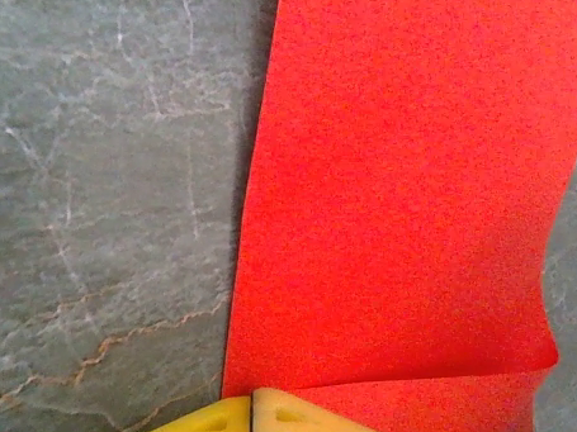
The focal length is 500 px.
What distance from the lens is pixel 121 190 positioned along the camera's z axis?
0.241 feet

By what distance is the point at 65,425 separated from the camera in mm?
73

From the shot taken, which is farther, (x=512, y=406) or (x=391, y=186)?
(x=512, y=406)

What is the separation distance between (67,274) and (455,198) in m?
0.084

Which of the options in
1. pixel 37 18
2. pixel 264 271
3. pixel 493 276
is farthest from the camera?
pixel 493 276

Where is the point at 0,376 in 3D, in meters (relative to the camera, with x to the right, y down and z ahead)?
(-0.041, 0.023, 0.067)

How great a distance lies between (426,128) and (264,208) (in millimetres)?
42

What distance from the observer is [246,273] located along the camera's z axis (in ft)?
0.288

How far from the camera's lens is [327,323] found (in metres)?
0.100

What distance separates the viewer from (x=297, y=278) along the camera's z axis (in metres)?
0.094

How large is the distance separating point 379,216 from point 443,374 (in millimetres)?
48

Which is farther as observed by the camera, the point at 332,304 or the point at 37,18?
the point at 332,304

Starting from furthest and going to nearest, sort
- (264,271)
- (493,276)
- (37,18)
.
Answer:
(493,276) → (264,271) → (37,18)

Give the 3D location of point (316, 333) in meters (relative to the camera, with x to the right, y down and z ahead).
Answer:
(0.005, 0.023, 0.098)

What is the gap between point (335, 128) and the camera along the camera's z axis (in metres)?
0.094

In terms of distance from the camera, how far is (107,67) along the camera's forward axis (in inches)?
2.77

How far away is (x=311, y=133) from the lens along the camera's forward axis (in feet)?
0.299

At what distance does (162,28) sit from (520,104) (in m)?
0.089

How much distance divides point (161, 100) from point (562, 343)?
14.2 cm

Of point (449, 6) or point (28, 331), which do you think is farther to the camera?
point (449, 6)

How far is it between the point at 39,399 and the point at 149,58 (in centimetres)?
5.3

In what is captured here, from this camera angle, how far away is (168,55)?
2.96 inches

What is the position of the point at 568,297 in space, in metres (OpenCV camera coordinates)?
(0.084, 0.024, 0.154)
